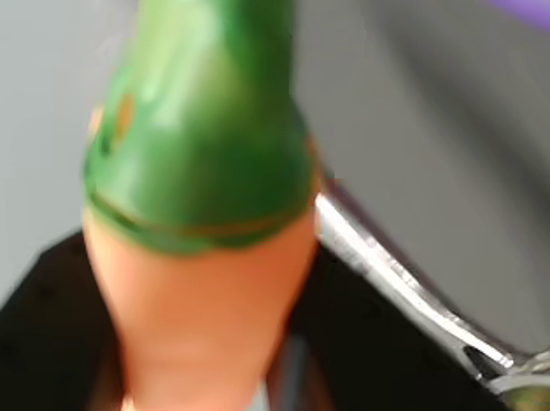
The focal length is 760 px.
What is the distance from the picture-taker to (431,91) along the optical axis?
41.7cm

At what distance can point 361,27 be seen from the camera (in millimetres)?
447

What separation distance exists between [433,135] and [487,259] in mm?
78

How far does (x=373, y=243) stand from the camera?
1.104ft

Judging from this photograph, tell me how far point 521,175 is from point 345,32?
0.148 meters

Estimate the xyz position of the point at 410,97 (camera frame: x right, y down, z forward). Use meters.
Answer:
(0.079, -0.064, 0.434)

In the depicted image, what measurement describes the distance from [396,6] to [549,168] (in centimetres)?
12.8

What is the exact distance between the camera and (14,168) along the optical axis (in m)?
0.571

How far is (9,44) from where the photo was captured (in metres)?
0.581

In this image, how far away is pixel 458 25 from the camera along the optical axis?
38.0 centimetres

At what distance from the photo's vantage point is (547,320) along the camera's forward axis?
0.398 meters

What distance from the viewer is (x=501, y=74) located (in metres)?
0.367

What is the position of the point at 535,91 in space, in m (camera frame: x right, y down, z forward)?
(0.128, -0.058, 0.352)

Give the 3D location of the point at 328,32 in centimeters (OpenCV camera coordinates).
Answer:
(3.4, -11.2, 47.5)

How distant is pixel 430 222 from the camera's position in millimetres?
459
